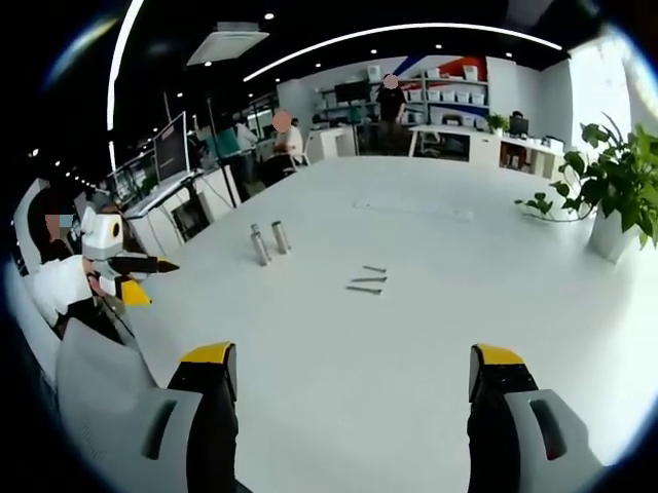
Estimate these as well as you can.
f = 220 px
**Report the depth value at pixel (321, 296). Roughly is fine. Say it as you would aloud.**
Thirty-two centimetres.

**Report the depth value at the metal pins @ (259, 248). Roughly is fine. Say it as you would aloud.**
Thirty-nine centimetres.

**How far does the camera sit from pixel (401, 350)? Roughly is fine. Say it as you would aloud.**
Twenty-three centimetres.

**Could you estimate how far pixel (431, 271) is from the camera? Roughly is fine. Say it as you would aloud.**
Thirty-two centimetres.

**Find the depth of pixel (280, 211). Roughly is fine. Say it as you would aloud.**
Sixty-one centimetres.

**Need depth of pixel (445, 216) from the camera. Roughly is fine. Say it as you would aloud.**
Forty-six centimetres.

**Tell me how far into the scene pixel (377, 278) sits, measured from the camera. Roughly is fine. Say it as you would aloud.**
Thirty-three centimetres.

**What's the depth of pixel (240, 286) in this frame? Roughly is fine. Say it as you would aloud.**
Thirty-six centimetres.

